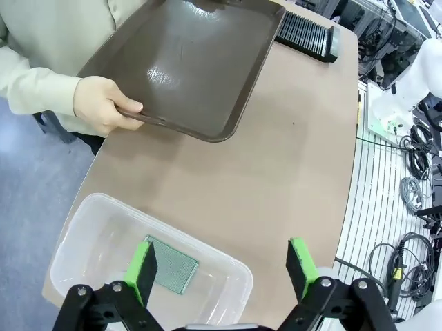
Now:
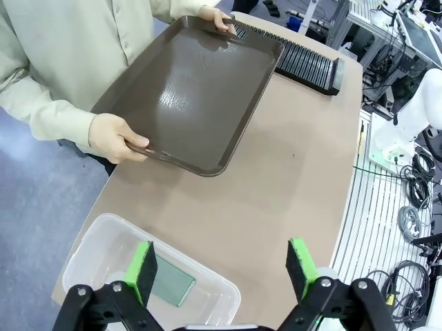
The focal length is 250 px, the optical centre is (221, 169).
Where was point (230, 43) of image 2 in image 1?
[227, 6]
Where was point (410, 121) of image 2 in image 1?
[409, 89]
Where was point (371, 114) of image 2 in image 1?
[366, 84]
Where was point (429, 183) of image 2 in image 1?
[428, 155]
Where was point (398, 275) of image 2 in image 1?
[403, 248]
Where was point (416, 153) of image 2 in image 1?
[414, 124]
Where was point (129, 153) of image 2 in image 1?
[121, 119]
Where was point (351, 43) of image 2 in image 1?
[339, 18]
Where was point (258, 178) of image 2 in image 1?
[259, 148]
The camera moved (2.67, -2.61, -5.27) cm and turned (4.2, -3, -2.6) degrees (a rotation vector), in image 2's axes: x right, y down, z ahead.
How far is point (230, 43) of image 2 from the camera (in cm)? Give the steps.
In image 1: (227, 6)
Lens distortion: too large to triangulate
Estimated depth: about 54.7 cm
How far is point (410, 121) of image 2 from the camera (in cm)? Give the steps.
In image 1: (409, 89)
Lens distortion: too large to triangulate
Estimated depth: about 68.1 cm
